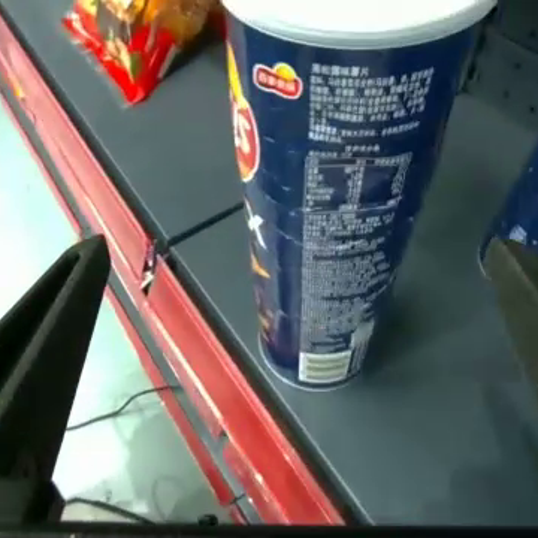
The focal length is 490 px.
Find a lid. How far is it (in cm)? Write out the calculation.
Pixel: (323, 23)
Endpoints: (248, 24), (472, 24)
Size in pixels = 472 − 248 = 224 px
Actual size ≈ 4.8 cm
Distance = focal length × actual size / size in pixels = 490 × 4.8 / 224 = 10.5 cm
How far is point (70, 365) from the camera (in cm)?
10.1
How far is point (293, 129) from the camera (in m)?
0.125
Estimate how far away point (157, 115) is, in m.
0.421
